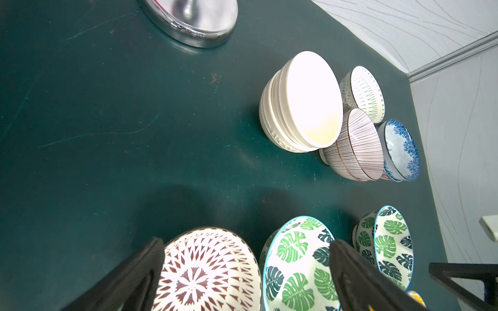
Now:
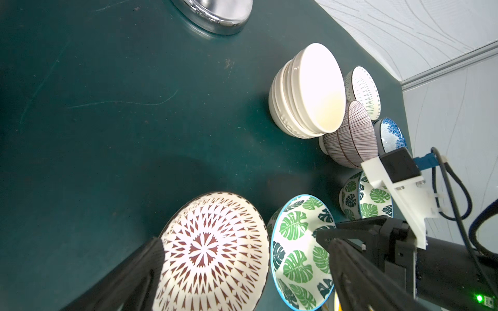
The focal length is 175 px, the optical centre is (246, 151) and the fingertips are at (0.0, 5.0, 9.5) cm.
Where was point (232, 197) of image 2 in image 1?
[217, 231]
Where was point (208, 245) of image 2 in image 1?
[197, 279]
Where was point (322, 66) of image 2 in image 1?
[312, 77]
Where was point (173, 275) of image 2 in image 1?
out of view
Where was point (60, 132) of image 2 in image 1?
[32, 174]
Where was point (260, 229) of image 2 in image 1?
[250, 262]
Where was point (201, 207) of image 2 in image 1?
[186, 242]
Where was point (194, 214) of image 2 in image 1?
[179, 249]
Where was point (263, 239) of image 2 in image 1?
[254, 273]
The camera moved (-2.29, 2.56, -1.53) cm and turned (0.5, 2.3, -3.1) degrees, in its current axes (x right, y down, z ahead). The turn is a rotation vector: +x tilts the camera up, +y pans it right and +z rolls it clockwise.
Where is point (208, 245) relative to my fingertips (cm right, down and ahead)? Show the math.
In image 1: (197, 279)
Lens distortion: small
Corrected for the turn = (197, 279) rotated by (-0.5, -2.3, 3.1) degrees = (182, 280)
Disparity in y = 280 - 245 = 35 px
Pixels from centre = 280 - 151 = 129 px
Depth = (focal length × move down - pixels from centre × move ahead) / disparity = (175 × 2.56 - 129 × (-1.53)) / 35 = (448 - (-197.37)) / 35 = 645.37 / 35 = 18.4 cm
Right of the camera ≈ -4.0 cm
Down from the camera ≈ 9.3 cm
Offset = (right, down, depth) - fingertips = (-4.0, 9.3, 18.4) - (0.0, 5.0, 9.5) = (-4.0, 4.3, 8.9) cm
Between the fingers? no
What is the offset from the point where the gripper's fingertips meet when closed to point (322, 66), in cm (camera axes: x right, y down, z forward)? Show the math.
In image 1: (312, 77)
Lens distortion: small, but non-square pixels can throw off triangulation
Depth ≈ 23.7 cm
Right of the camera ≈ 10.3 cm
Down from the camera ≈ -10.8 cm
Offset = (right, down, depth) - fingertips = (10.3, -10.8, 23.7) - (0.0, 5.0, 9.5) = (10.3, -15.8, 14.2) cm
Between the fingers? no
